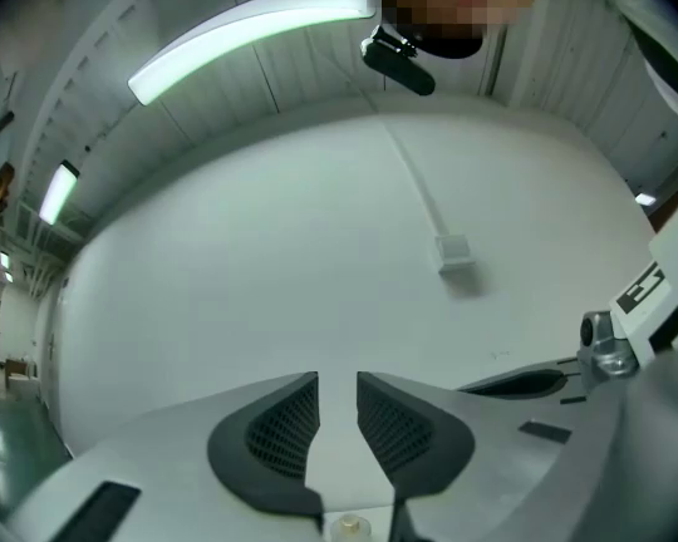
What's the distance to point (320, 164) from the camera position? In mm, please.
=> 717 millimeters.
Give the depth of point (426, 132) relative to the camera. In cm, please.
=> 74.8 centimeters.
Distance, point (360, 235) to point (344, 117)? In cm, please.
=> 84.2 centimeters.
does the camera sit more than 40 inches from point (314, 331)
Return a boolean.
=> False
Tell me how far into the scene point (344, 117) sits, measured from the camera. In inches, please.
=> 35.6 inches.
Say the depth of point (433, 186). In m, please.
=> 0.587 meters.
